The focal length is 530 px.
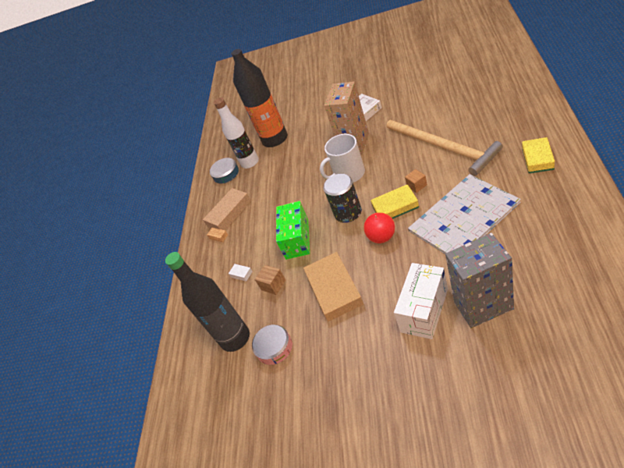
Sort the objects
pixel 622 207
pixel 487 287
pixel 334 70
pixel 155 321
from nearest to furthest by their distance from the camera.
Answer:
pixel 487 287
pixel 622 207
pixel 334 70
pixel 155 321

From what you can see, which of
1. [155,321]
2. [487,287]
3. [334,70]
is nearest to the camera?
[487,287]

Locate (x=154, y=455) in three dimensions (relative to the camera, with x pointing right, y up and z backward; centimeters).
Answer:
(-32.5, -45.6, -110.2)

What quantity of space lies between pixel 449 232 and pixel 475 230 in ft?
0.19

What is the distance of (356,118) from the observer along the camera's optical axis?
1461mm

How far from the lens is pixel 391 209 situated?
1.31 metres

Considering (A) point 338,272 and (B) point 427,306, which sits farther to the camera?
(A) point 338,272

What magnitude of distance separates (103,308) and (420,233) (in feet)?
5.85

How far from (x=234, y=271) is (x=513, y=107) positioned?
2.870ft

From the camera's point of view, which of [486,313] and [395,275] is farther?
[395,275]

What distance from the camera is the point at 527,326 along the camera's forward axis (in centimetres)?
104.3

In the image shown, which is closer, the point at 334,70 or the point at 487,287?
the point at 487,287

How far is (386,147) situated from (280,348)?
0.67 metres

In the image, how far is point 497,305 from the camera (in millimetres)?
1046

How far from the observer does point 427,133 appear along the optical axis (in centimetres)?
145.9

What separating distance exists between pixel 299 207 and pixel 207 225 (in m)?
0.30

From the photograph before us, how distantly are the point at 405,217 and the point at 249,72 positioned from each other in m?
0.60

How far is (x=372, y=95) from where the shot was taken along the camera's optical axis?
5.554 feet

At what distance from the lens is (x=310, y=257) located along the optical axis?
52.30 inches

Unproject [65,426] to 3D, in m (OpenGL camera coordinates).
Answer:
(-0.982, -0.765, -2.128)

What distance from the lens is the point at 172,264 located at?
101.4 centimetres

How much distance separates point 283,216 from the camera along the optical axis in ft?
4.41

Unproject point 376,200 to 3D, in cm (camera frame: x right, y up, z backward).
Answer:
(16.2, 8.3, -134.6)
